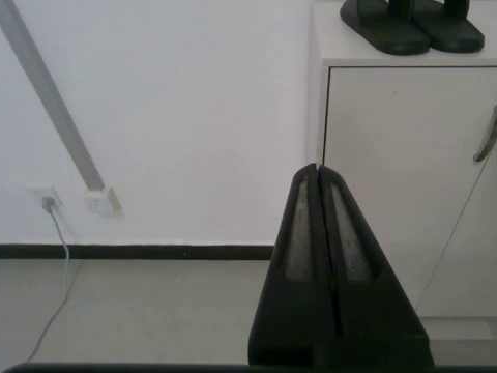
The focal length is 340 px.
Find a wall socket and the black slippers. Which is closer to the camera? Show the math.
Wall socket: pixel (42, 194), depth ≈ 93.9 cm
Black slippers: pixel (410, 21), depth ≈ 48.9 cm
Depths: 48.9 < 93.9
Closer: black slippers
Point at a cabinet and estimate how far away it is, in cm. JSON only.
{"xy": [405, 187], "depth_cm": 55.2}
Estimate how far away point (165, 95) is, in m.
0.752
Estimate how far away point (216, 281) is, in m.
1.071
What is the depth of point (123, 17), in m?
0.649
